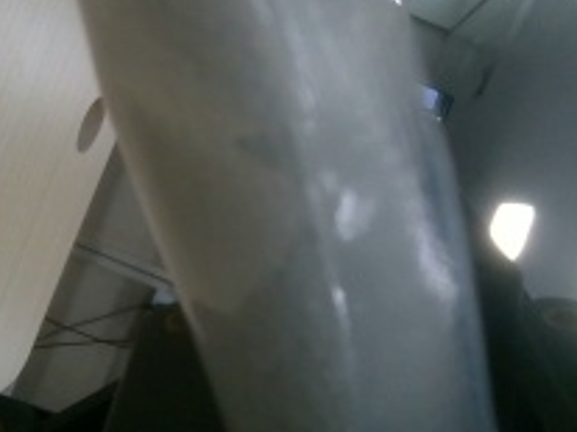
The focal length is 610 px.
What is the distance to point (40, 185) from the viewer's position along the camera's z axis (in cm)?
46.9

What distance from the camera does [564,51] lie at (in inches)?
141.69

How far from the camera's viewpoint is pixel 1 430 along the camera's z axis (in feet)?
0.21

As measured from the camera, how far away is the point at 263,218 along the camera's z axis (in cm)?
6.8

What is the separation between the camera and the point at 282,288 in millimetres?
69

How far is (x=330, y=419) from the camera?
0.07m

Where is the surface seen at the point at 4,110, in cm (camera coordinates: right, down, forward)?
(-17.0, -6.4, 35.8)

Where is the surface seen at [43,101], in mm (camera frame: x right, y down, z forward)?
(-167, -78, 408)

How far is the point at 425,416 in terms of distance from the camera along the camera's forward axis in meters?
0.07

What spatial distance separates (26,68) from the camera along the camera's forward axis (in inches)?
14.26

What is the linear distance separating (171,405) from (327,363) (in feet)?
0.06

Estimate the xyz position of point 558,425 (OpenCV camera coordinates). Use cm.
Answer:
(2.8, 2.1, 6.3)

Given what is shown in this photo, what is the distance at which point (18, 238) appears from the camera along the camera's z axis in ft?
1.56
